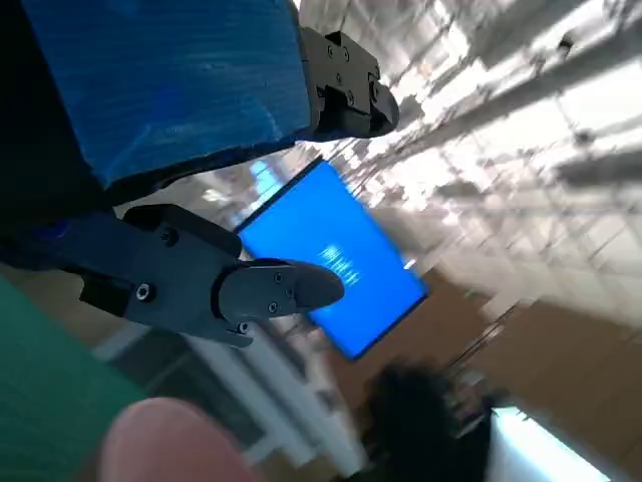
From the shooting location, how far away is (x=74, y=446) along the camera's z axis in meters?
0.321

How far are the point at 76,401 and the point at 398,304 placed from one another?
98.3 centimetres

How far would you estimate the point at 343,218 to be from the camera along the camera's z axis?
1.149m

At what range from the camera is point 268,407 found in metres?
0.997

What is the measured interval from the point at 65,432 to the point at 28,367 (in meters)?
0.065

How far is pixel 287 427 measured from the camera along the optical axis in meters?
1.010

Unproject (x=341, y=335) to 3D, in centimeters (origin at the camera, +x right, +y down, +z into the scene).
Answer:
(6.6, 27.8, 118.6)

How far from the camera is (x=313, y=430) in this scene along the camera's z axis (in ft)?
3.219

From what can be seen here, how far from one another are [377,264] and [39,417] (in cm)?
97.4

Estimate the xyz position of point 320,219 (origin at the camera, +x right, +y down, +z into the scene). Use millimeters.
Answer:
(2, -69, 1125)

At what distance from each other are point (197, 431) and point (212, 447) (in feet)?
0.074

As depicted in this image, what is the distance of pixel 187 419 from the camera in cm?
30.6

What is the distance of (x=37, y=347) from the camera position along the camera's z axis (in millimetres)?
359

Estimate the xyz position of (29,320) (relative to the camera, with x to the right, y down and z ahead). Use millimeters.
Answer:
(-278, 74, 373)

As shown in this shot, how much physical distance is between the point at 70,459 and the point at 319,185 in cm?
89.4

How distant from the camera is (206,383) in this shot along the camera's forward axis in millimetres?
1317

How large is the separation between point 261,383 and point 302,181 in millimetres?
546

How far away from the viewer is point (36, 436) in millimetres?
295
